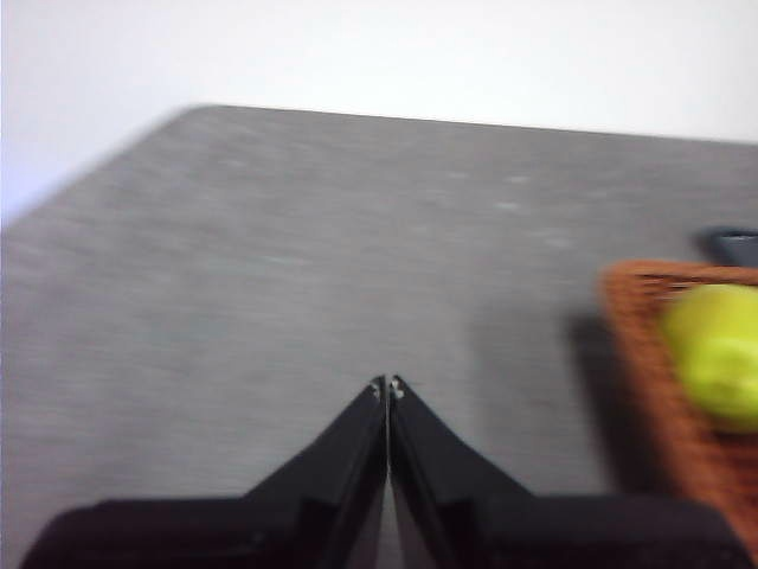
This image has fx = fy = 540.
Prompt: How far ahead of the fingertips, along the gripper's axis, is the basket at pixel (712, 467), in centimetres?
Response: 4.2 cm

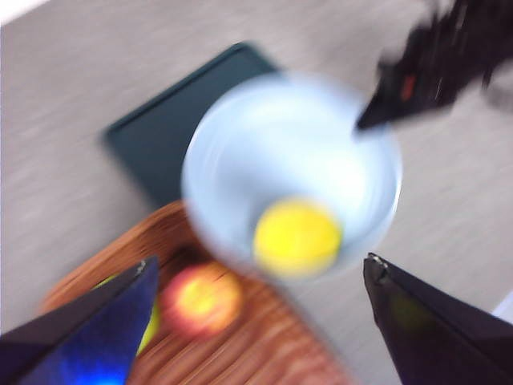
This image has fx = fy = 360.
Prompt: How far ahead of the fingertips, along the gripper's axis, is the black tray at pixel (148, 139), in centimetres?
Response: 38.9 cm

